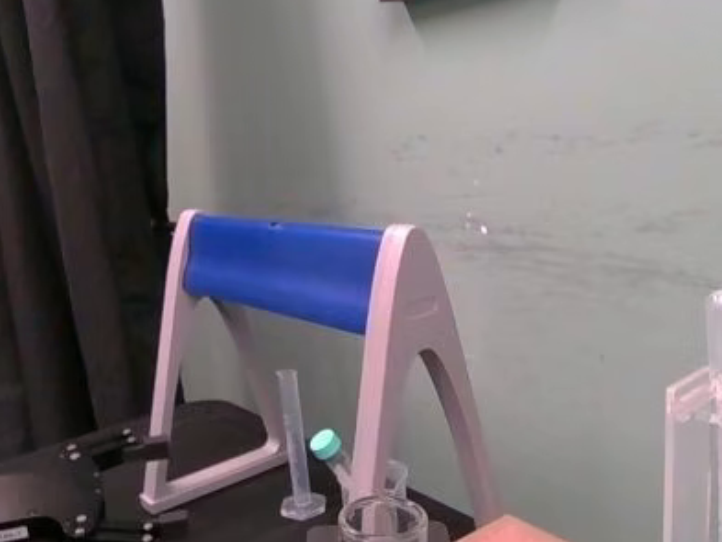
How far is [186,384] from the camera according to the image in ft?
5.224

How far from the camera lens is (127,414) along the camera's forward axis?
1.014 m

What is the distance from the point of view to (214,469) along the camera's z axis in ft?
2.332

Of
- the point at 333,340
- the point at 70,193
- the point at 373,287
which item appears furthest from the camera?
the point at 333,340

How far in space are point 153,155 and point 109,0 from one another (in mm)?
255

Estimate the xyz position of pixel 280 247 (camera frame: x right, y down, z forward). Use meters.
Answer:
(-0.062, -0.018, 0.552)

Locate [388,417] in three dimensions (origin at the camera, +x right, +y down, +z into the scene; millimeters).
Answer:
(17, 93, 454)

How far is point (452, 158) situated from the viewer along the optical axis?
2.999ft

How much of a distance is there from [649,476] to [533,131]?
1.303 ft

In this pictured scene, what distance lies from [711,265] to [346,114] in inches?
21.79

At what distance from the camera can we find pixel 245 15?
120.5cm

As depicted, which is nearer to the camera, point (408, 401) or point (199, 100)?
point (408, 401)

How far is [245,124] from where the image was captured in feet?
4.173

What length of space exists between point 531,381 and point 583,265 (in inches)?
6.60

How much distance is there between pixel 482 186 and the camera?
886mm

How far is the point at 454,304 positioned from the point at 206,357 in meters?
0.728

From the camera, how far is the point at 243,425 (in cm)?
85.4

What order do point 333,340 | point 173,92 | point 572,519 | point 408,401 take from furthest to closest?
1. point 173,92
2. point 333,340
3. point 408,401
4. point 572,519

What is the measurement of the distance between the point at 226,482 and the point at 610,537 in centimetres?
45.2

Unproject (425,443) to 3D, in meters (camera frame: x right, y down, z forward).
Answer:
(0.092, 0.250, 1.040)

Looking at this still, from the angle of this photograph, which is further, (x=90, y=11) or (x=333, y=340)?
(x=333, y=340)

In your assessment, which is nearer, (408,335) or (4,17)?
(408,335)

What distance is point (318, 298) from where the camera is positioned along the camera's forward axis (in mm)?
509
